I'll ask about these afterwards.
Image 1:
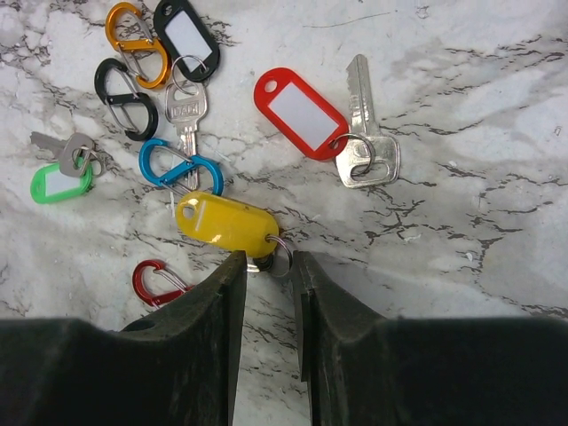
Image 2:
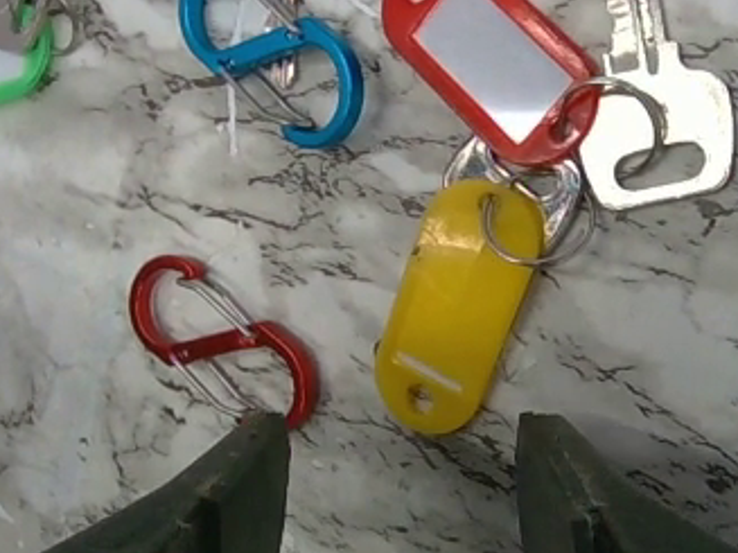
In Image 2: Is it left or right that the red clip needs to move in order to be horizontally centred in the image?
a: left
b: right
b
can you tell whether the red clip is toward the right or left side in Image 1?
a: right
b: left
b
